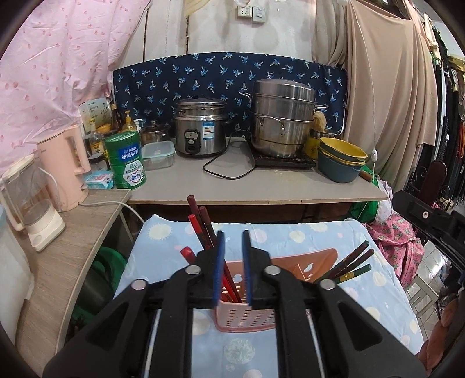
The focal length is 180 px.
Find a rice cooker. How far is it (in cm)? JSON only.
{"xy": [200, 128], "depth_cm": 70.7}
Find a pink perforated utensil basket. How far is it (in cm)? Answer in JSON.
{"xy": [247, 315], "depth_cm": 19.0}
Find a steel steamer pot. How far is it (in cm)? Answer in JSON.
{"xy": [283, 116], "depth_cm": 62.4}
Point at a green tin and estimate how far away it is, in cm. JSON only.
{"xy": [125, 163], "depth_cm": 50.3}
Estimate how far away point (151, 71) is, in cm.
77.5
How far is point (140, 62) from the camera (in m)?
0.803
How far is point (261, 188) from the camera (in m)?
0.603
